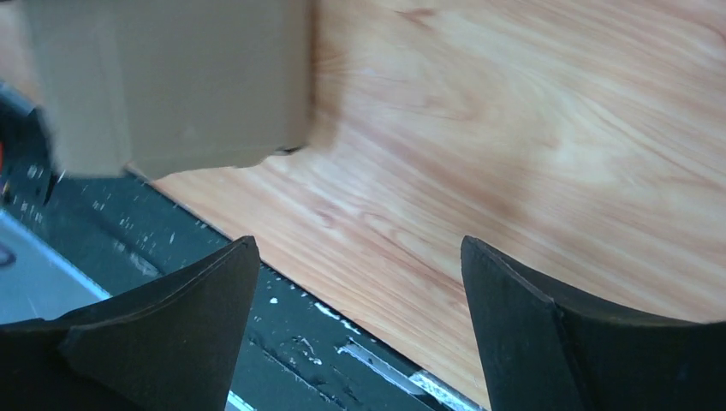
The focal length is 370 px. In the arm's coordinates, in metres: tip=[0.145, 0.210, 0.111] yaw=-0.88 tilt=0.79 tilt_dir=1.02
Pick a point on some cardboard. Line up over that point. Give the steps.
Cardboard: pixel (175, 77)
Spot straight below the gripper: (400, 209)
Error right in the picture ~ -0.084 m
Error up in the picture ~ 0.074 m
Picture right, in the arm's axes = (cos(yaw), sin(yaw)) = (cos(-0.88), sin(-0.88)) = (0.637, -0.771)
Picture up, in the arm's axes = (-sin(yaw), cos(yaw)) = (0.771, 0.637)
Move = error right * picture right + error up * picture up = -0.084 * (0.637, -0.771) + 0.074 * (0.771, 0.637) = (0.004, 0.112) m
New position = tip + move = (0.145, 0.210) + (0.004, 0.112) = (0.149, 0.322) m
Distance to move = sqrt(0.004**2 + 0.112**2) = 0.112 m
Lined up already (within 0.02 m)? 0.112 >= 0.02, so no
